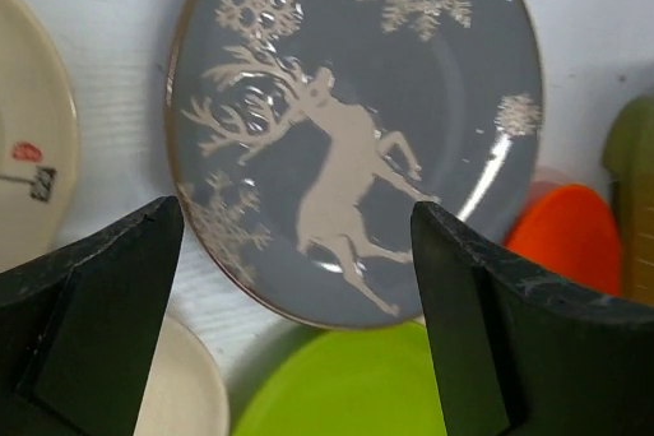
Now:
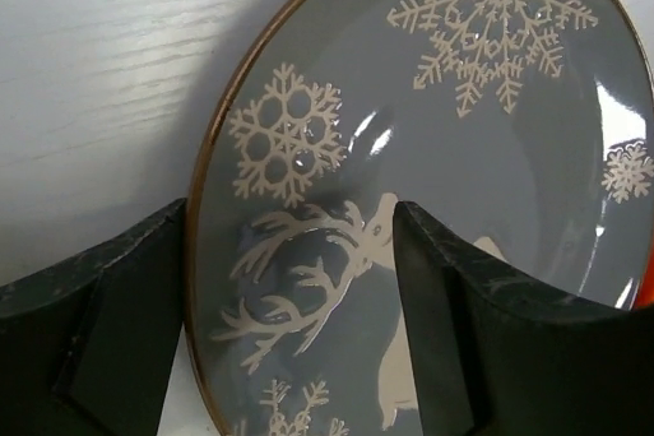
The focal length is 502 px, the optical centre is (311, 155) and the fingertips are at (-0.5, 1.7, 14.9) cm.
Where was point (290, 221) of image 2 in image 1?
[251, 59]
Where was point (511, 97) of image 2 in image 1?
[428, 29]
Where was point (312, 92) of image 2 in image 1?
out of view
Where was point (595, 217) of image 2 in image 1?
[488, 143]
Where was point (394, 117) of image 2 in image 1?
[336, 14]
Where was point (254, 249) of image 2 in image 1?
[222, 66]
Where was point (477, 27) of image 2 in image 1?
out of view
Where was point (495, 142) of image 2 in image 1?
[408, 61]
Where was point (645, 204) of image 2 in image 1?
[529, 141]
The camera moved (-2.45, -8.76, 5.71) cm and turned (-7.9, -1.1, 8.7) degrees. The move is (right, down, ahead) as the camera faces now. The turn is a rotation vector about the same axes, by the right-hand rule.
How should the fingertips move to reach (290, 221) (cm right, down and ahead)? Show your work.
Same point in image 1: (251, 59)
Lens distortion: small
Without the rotation = (251, 59) rotated by (7.9, 1.1, -8.7) degrees = (239, -5)
Disparity in y = -5 - 221 = -226 px
Pixels from centre = -5 - 155 = -160 px
Depth = (focal length × move down - pixels from centre × move ahead) / disparity = (502 × (-8.76) - (-160) × 5.71) / (-226) = (-4397.52 - (-913.6)) / (-226) = -3483.92 / (-226) = 15.4 cm
Right of the camera = (x - centre x) × depth / focal length = (290 - 311) × 15.4 / 502 = -0.6 cm
Down from the camera = (y - centre y) × depth / focal length = (221 - 155) × 15.4 / 502 = 2.0 cm
From the fingertips = (right, down, depth) - fingertips = (-0.6, 2.0, 15.4) - (-0.5, 1.7, 14.9) = (-0.1, 0.3, 0.5) cm
Between the fingers? yes
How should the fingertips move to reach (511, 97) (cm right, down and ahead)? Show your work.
Same point in image 1: (428, 29)
Lens distortion: small
Without the rotation = (428, 29) rotated by (7.9, 1.1, -8.7) degrees = (417, -66)
Disparity in y = -66 - 97 = -163 px
Pixels from centre = -66 - 155 = -221 px
Depth = (focal length × move down - pixels from centre × move ahead) / disparity = (502 × (-8.76) - (-221) × 5.71) / (-163) = (-4397.52 - (-1261.91)) / (-163) = -3135.61 / (-163) = 19.2 cm
Right of the camera = (x - centre x) × depth / focal length = (511 - 311) × 19.2 / 502 = 7.6 cm
Down from the camera = (y - centre y) × depth / focal length = (97 - 155) × 19.2 / 502 = -2.2 cm
From the fingertips = (right, down, depth) - fingertips = (7.6, -2.2, 19.2) - (-0.5, 1.7, 14.9) = (8.1, -3.9, 4.3) cm
Between the fingers? no
